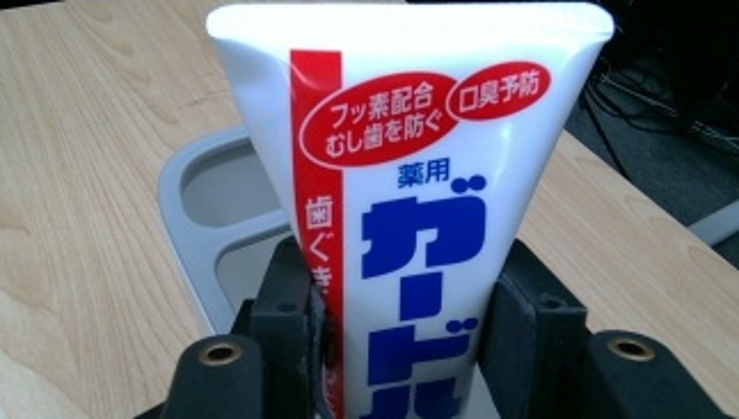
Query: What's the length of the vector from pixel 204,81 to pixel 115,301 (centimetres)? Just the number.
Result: 17.8
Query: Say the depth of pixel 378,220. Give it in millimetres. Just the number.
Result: 74
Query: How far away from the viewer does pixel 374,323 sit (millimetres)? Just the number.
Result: 81
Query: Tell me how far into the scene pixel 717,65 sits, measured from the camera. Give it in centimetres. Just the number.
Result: 152.1
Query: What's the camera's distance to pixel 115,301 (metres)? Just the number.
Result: 0.228
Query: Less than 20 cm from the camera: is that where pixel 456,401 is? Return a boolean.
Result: True
